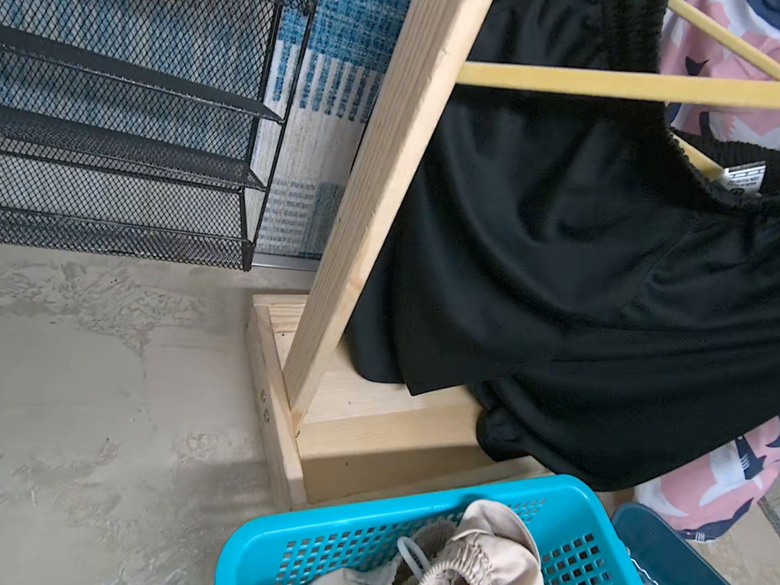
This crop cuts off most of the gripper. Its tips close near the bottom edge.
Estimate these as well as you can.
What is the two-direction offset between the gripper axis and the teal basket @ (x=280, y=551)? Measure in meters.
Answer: 0.082 metres left, 0.190 metres down
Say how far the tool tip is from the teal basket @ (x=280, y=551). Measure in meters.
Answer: 0.260 metres
